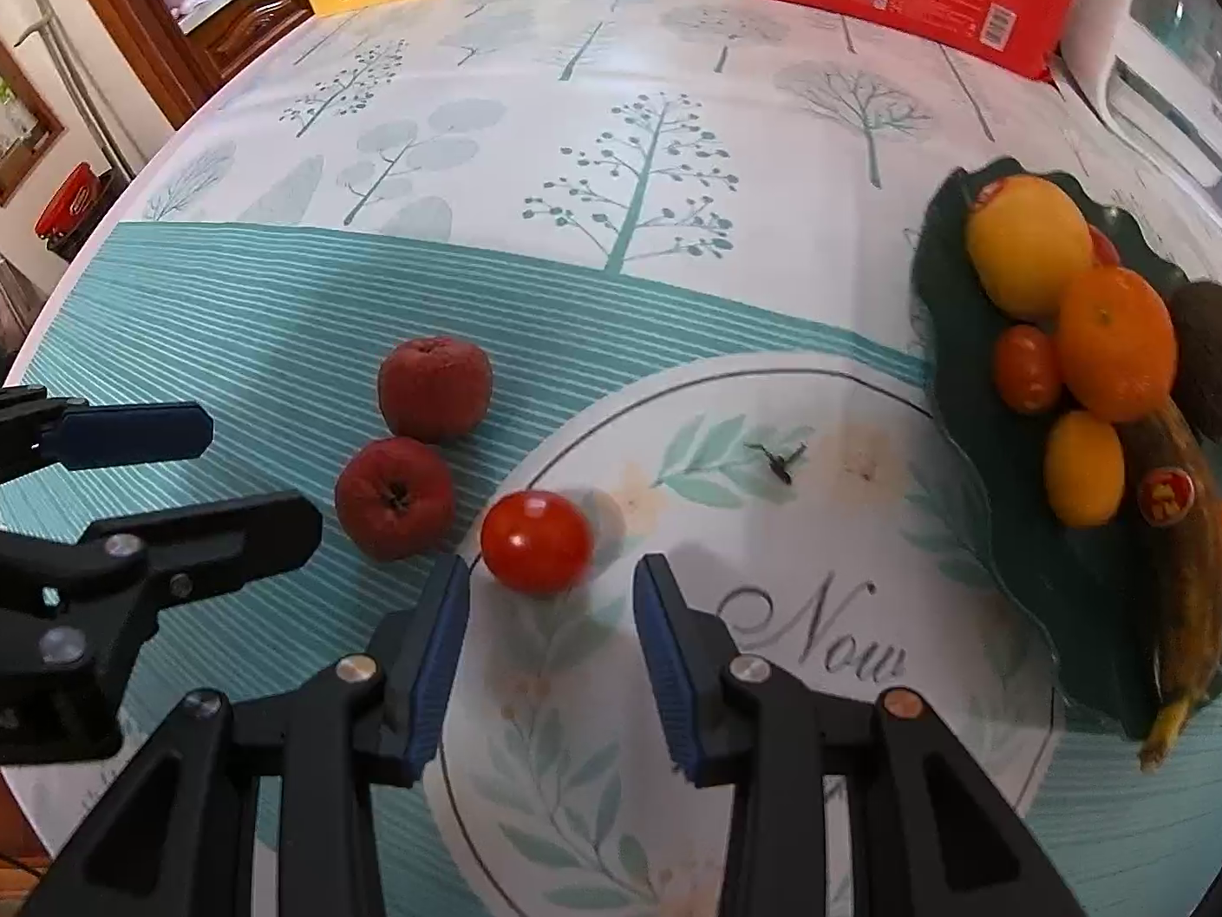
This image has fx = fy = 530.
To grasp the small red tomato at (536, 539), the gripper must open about 0.027 metres.
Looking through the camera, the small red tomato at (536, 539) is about 0.123 metres away.
